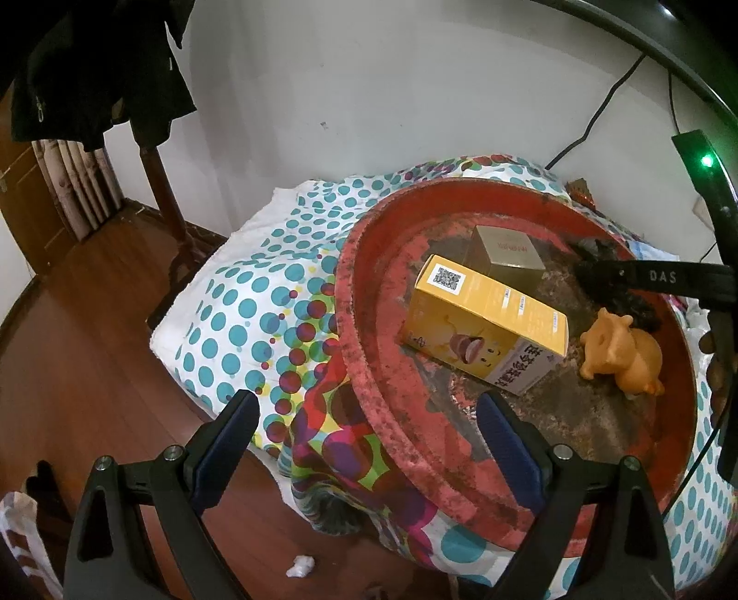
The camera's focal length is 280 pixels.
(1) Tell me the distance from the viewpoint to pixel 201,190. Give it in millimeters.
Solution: 897 millimeters
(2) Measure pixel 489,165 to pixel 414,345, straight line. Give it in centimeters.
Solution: 30.9 centimeters
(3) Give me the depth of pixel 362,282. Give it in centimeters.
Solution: 19.3 centimeters
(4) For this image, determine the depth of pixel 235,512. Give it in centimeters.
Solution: 56.9 centimeters
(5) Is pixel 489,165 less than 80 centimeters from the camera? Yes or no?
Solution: yes
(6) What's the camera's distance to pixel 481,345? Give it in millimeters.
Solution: 139 millimeters
